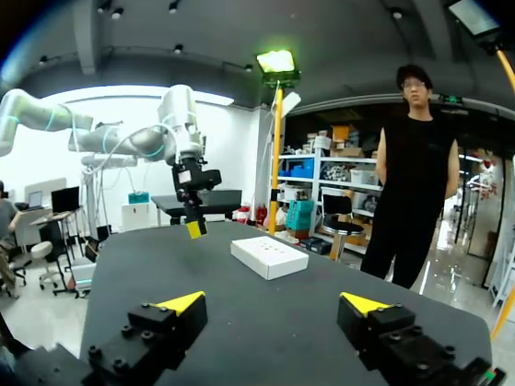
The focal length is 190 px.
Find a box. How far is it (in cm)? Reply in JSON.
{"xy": [269, 256], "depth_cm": 51.3}
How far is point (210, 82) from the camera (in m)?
2.676
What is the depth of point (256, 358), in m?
0.229
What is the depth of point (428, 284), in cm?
171.7
